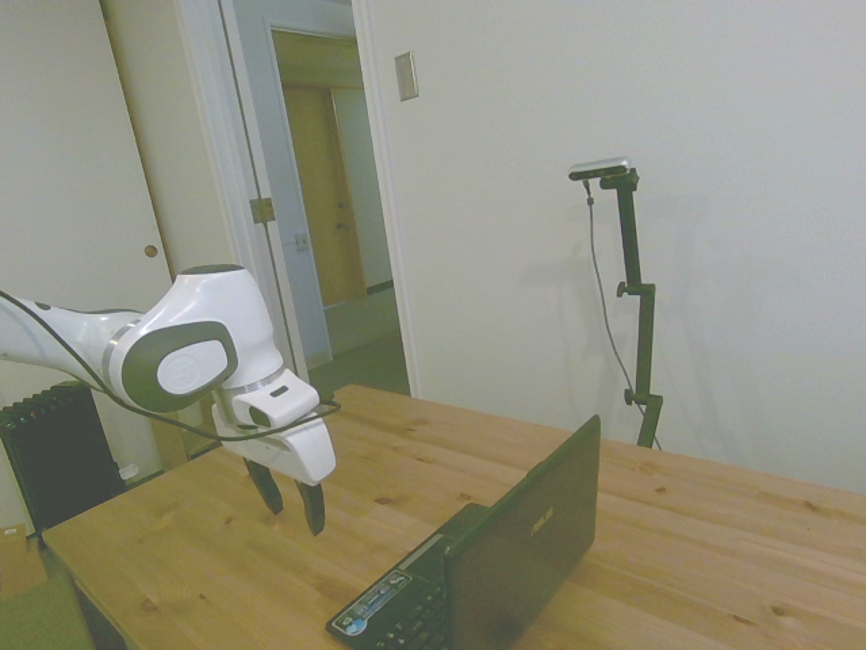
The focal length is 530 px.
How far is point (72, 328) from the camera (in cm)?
55.0
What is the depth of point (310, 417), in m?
0.599
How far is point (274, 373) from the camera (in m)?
0.609
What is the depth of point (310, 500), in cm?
64.4
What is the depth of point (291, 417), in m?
0.577
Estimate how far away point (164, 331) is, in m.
0.510
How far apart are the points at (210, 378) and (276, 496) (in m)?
0.259
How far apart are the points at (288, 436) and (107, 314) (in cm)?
24.5
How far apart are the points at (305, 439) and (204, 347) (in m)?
0.146
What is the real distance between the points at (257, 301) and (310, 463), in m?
0.190
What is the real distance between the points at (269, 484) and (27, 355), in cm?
32.0
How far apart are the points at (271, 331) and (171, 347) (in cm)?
12.3
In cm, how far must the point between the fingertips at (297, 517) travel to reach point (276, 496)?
4.5
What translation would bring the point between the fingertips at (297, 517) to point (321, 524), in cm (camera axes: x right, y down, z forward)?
3.8, -0.2, -2.9
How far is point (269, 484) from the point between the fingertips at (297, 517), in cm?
5.8
